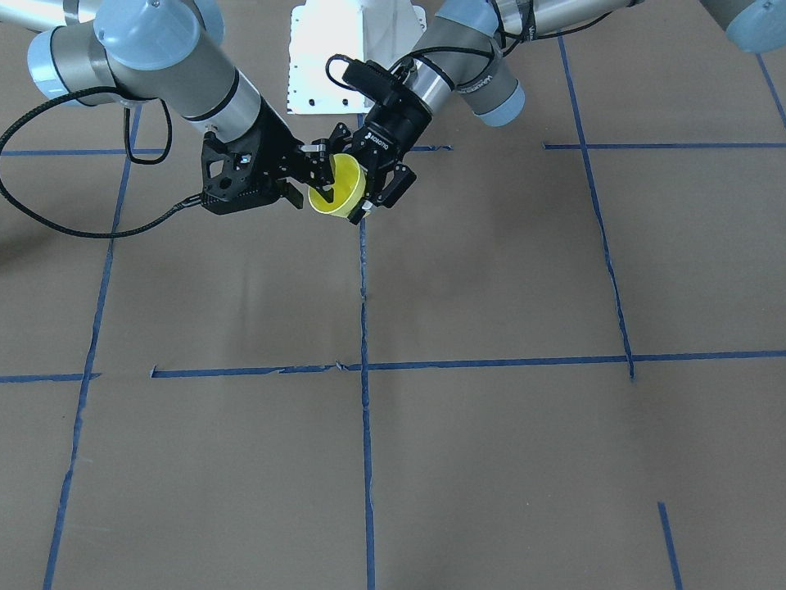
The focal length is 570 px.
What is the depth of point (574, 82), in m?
1.079
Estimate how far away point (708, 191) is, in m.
0.999
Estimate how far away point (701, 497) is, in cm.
77.9
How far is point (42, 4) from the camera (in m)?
0.648
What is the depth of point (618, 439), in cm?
80.8
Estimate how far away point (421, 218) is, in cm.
94.6
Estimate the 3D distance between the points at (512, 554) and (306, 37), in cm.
90.9
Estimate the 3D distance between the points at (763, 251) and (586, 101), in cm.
40.9
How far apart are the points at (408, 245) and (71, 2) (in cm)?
53.7
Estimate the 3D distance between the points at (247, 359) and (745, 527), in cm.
73.0
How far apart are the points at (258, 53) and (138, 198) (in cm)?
37.1
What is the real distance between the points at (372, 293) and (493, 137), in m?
0.378
